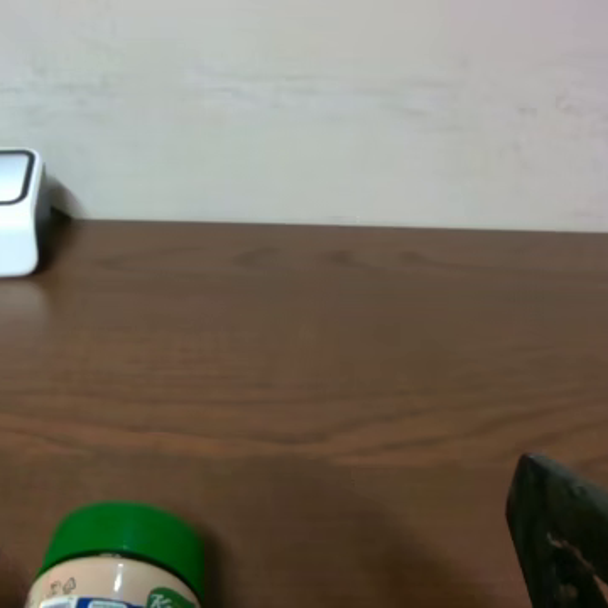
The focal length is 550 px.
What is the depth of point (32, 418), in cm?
34.9
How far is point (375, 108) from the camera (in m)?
0.558
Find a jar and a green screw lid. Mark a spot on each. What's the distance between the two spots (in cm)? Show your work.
Jar: at (124, 563), depth ≈ 19.4 cm
Green screw lid: at (127, 529), depth ≈ 20.5 cm
Difference across the image ≈ 0.7 cm
Depth difference = 20.5 - 19.4 = 1.1 cm
Straight-line distance = √(difference across the image² + depth difference²) = √(0.7² + 1.1²) = 1.3 cm
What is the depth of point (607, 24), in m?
0.512
